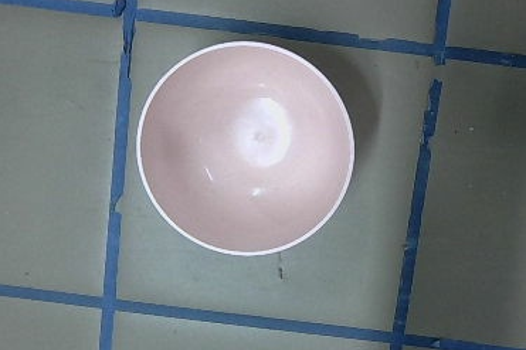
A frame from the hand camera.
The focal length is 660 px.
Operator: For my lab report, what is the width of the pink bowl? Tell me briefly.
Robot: The real width of the pink bowl is roughly 14.6 cm.
